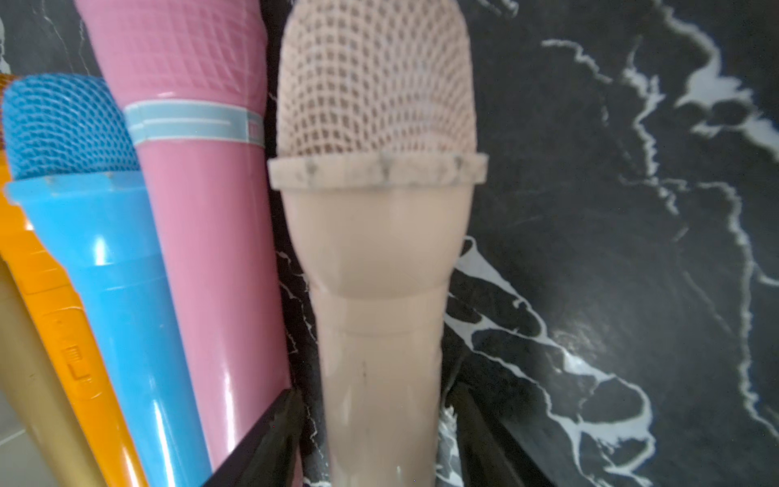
Lining up with the partly hidden blue microphone located at <77, 188> — what's the left/right and up/down move for the gripper? Measure in centimetres. Answer: Left: 9.3 cm; up: 6.7 cm.
Compute the distance along the gripper's forward axis from the finger tips to the partly hidden blue microphone located at <77, 188>. Measure in centimetres. Answer: 1.6 cm.
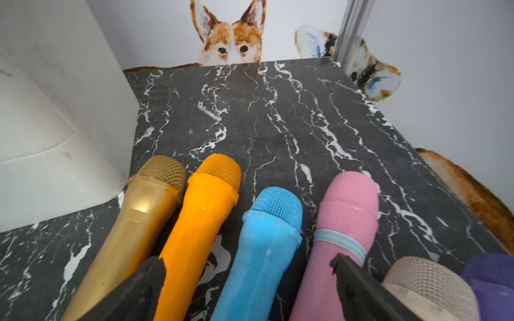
Compute the distance along the gripper's forward axis from the finger tips to the orange microphone located at <211, 196>. Measure in centimetres. Answer: 5.7 cm.
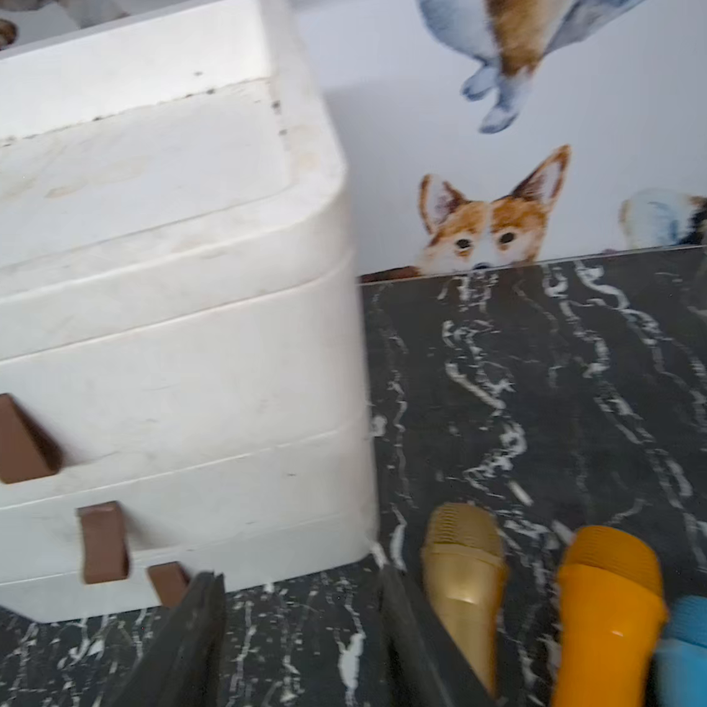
Compute the distance along the gripper's forward axis from the finger tips to the orange microphone located at <611, 579>. Measure in centimetres. Answer: 9.1 cm.
